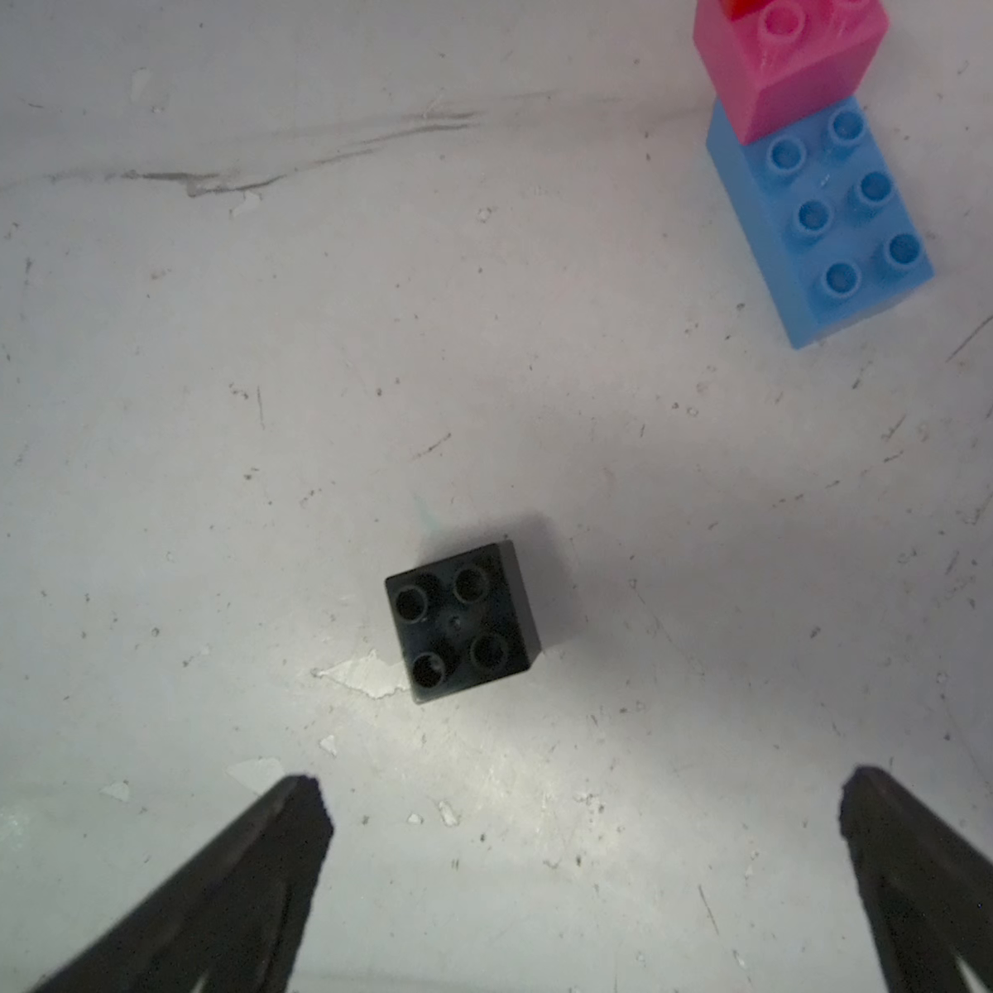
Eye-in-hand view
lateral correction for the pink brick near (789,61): right
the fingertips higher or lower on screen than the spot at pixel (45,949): higher
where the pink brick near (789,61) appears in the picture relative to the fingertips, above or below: above
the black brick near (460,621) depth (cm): 14.5
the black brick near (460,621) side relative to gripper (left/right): left
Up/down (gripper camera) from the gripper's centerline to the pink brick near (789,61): up
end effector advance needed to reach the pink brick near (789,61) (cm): 9.0
